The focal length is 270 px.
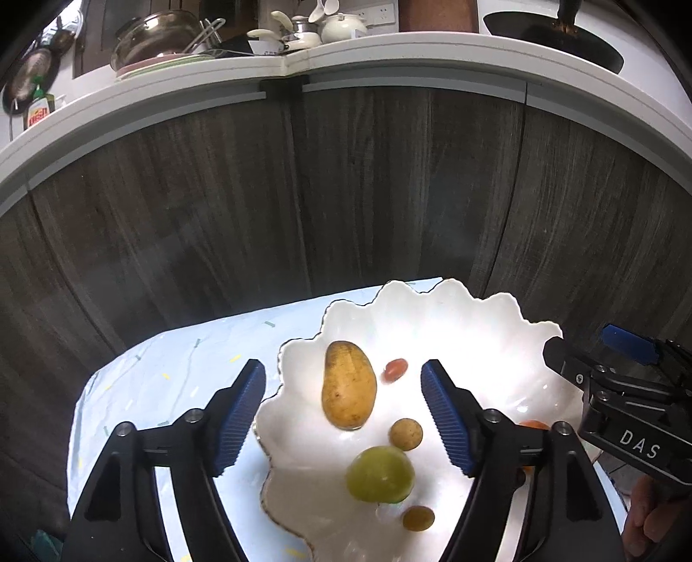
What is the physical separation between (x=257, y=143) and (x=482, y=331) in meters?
0.433

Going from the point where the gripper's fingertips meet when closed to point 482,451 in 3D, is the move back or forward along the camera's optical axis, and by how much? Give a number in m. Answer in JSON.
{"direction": "back", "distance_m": 0.069}

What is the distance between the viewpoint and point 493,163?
25.3 cm

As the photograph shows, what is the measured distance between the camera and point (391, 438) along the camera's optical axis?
0.633ft

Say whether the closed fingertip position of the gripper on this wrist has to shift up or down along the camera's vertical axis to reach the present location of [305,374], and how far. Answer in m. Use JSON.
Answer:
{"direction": "down", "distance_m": 0.033}

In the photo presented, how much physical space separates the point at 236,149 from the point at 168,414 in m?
0.387

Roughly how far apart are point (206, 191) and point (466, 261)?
406 millimetres

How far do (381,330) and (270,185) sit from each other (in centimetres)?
34.6

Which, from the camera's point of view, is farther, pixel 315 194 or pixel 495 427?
pixel 315 194

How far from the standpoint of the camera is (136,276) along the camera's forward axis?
303 millimetres

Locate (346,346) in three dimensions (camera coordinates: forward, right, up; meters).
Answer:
(0.224, 0.003, -0.046)

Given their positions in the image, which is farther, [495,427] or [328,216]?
[328,216]

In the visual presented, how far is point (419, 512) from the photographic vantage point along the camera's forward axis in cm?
13.4

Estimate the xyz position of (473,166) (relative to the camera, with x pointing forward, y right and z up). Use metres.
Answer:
(0.273, 0.162, 0.157)

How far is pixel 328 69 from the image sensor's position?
294 mm

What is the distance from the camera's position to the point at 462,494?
0.152 meters

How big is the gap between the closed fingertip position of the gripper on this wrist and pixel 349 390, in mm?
78

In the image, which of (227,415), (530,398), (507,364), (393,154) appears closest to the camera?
(227,415)

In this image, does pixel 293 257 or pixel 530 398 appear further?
pixel 293 257

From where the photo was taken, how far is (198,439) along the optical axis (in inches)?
2.50

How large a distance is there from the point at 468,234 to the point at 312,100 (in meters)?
0.325

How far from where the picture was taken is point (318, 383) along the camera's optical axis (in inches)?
8.62

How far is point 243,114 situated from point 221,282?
0.972 feet

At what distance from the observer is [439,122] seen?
26.5 cm

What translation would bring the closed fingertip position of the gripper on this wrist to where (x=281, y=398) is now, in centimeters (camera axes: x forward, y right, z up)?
(5.3, -4.5, -4.4)

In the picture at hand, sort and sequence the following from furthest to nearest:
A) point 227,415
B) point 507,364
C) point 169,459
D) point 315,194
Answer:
point 315,194, point 507,364, point 227,415, point 169,459

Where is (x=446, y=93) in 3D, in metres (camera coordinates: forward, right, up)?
(0.235, 0.125, 0.242)
